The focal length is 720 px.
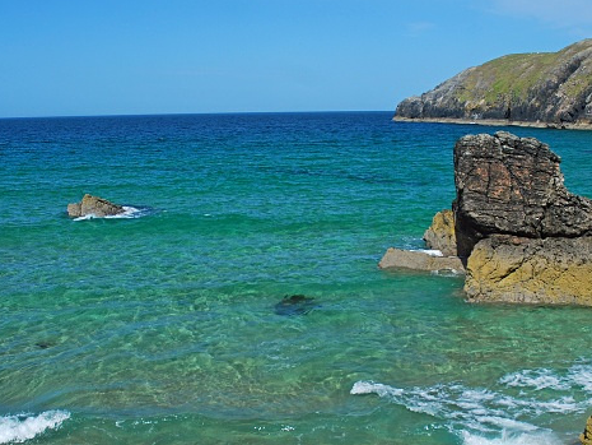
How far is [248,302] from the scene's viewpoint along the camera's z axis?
2073 cm

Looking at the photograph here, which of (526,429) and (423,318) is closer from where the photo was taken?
(526,429)

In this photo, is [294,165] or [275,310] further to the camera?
[294,165]

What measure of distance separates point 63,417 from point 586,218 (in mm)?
14871

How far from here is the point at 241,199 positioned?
139ft

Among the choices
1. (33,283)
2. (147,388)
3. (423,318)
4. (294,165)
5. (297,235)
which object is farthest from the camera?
(294,165)

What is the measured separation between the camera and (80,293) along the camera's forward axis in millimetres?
22050

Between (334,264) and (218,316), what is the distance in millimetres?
6893

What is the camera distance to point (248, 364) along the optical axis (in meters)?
15.8

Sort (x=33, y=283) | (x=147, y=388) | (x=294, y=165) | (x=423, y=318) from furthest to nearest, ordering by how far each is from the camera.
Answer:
1. (x=294, y=165)
2. (x=33, y=283)
3. (x=423, y=318)
4. (x=147, y=388)

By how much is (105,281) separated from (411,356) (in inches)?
456

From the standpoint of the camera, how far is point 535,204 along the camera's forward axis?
68.5 feet

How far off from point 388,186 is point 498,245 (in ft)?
89.2

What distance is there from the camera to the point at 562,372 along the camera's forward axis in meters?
14.6

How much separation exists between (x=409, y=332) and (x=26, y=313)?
1048cm

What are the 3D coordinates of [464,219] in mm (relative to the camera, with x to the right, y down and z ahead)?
(5204, -78, 22174)

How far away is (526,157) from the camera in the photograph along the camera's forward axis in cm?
2153

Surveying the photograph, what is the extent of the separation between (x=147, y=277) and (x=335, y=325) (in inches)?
323

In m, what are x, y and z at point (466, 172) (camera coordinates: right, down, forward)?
(5.20, -1.51, 21.87)

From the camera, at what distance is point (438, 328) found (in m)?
17.9

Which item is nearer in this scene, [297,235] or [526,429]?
[526,429]

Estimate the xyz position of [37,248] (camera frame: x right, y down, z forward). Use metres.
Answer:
(-10.21, 1.03, 29.41)

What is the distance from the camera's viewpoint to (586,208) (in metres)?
20.5
